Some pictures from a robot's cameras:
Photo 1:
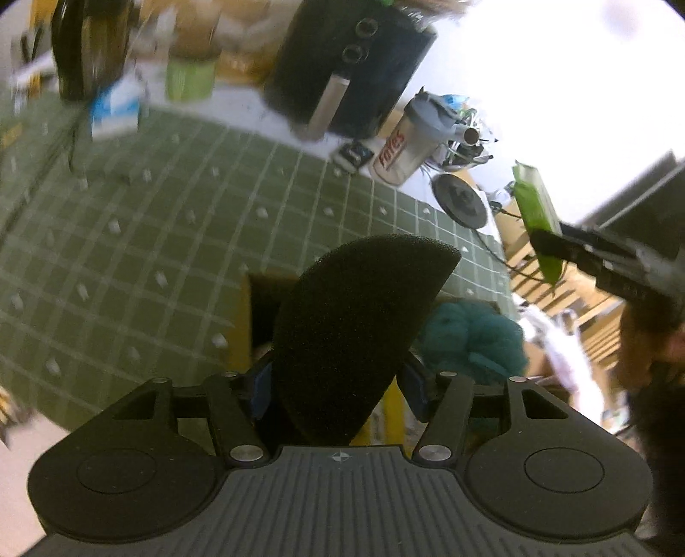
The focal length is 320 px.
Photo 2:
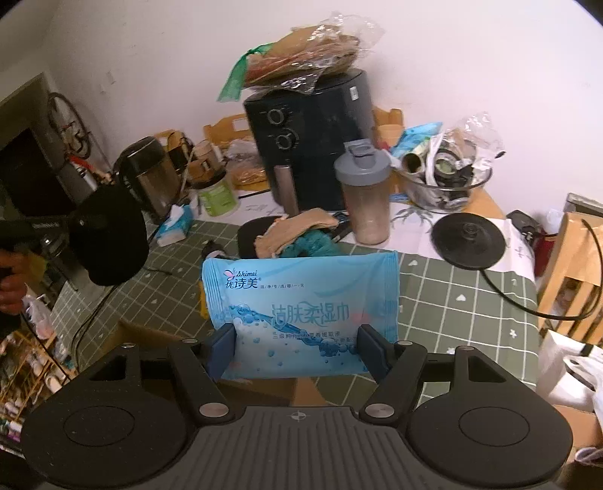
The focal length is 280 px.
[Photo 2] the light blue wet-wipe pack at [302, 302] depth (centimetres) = 14.8
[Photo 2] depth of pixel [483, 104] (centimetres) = 51.4
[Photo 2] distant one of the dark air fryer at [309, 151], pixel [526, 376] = dark air fryer at [309, 151]
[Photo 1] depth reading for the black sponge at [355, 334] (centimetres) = 11.1
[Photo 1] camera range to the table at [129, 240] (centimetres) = 32.9
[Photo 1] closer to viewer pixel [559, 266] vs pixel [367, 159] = pixel [559, 266]
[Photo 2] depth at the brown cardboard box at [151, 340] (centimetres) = 28.9
